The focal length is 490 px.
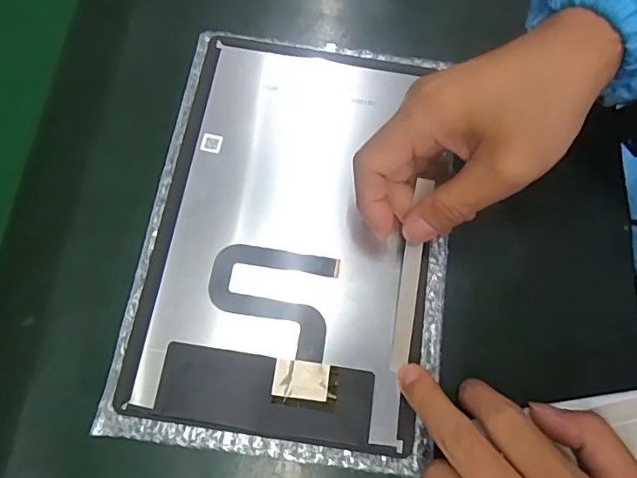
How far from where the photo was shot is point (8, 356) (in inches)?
11.14

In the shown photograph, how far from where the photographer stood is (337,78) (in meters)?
0.336

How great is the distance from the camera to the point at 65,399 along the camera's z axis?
27.2cm

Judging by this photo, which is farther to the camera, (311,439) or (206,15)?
(206,15)

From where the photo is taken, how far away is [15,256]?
30.1cm

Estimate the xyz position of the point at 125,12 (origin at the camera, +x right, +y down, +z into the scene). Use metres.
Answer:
(-0.140, -0.164, 0.358)

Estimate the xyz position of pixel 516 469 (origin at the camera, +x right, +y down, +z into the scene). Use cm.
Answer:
(8.9, 10.4, 22.2)

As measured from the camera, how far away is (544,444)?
22.5cm

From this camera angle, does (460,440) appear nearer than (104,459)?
Yes

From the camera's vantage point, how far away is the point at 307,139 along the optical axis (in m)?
0.323

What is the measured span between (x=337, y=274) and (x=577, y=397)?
0.495 ft

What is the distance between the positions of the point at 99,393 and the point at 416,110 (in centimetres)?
22.8

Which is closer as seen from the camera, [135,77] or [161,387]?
[161,387]

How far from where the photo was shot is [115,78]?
344 millimetres

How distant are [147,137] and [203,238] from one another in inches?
3.50

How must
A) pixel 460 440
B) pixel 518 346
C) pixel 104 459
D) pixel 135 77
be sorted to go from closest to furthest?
pixel 460 440, pixel 104 459, pixel 518 346, pixel 135 77

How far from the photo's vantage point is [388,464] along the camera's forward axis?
265 millimetres

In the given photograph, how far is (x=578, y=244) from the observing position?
31.7cm

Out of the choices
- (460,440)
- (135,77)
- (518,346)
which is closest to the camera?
(460,440)

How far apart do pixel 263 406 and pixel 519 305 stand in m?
0.166

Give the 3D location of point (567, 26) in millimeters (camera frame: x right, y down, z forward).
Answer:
(123, -105, 244)

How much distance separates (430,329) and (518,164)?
0.107 meters

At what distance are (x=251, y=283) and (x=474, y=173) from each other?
0.138 meters
